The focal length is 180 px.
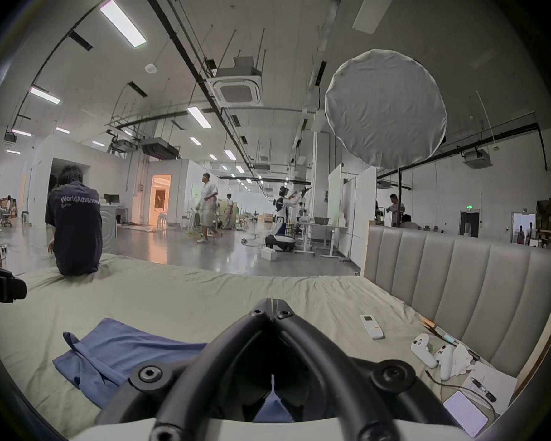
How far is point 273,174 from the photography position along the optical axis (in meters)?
7.475

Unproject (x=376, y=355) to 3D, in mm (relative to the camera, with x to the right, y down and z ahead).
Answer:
(288, 381, 350)

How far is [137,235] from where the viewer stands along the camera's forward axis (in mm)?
4365

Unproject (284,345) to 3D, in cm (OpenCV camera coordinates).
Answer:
(0.5, 6.3, 7.5)

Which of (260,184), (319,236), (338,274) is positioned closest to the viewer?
(338,274)

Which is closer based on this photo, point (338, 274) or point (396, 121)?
point (396, 121)

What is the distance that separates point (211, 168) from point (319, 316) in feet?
26.168

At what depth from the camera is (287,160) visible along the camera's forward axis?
761.5 cm

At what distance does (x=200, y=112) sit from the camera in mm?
3883

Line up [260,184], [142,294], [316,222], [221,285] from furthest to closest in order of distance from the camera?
1. [260,184]
2. [316,222]
3. [221,285]
4. [142,294]

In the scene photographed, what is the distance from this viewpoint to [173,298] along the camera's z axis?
0.609 meters

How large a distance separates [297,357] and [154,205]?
8.290 metres

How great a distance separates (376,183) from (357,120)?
68.26 inches

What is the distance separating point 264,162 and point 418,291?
7.694 metres

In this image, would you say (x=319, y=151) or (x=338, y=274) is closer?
(x=338, y=274)

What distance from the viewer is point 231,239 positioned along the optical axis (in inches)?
212.54

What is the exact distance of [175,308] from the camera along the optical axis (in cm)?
53.8

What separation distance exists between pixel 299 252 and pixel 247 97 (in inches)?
145.81

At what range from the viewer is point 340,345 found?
42.3 cm

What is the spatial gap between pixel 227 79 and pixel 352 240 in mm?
3996

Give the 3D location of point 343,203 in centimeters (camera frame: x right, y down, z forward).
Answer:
(169.4, -42.7, 422.1)

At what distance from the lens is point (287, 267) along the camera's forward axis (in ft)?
9.773
